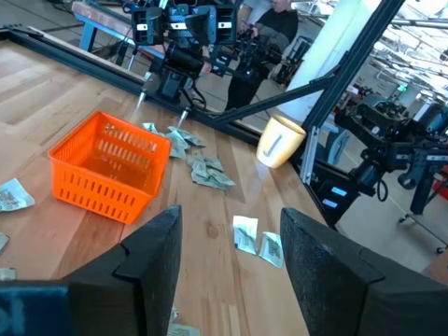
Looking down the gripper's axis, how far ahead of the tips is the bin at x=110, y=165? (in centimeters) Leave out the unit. 30.1
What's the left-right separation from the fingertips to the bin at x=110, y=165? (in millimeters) 148 left
